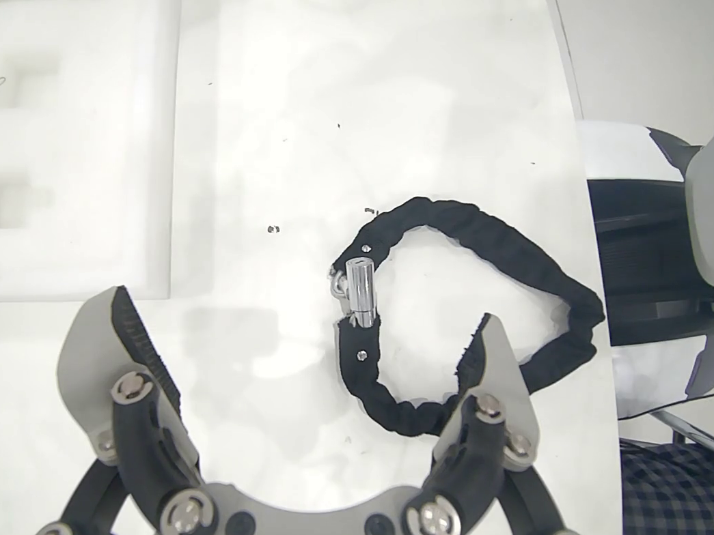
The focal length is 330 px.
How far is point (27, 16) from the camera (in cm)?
22.5
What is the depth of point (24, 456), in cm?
22.0
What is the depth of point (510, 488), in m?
0.076
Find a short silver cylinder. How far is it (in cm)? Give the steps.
Position in the image: (359, 269)
Opposite edges: (359, 257), (362, 327)
Apparent size = sqrt((362 - 359)^2 + (327 - 257)^2) = 70 px
Real size ≈ 4.9 cm
Depth = focal length * real size / apparent size = 330 * 4.9 / 70 = 23.1 cm
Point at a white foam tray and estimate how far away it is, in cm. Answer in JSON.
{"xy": [34, 59], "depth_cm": 22.3}
